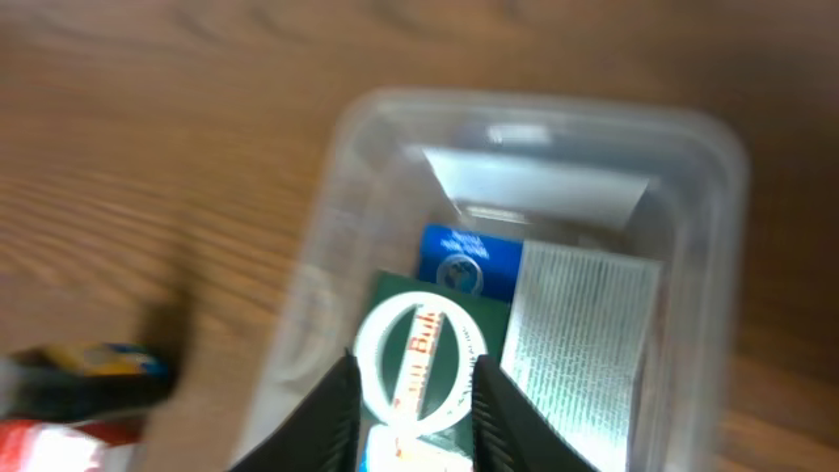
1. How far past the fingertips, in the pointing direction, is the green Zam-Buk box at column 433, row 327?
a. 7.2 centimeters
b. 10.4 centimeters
a
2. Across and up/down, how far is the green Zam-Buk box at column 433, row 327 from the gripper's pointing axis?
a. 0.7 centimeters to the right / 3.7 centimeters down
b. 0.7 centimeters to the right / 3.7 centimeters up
a
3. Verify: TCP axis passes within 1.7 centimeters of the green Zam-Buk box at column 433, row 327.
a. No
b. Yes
a
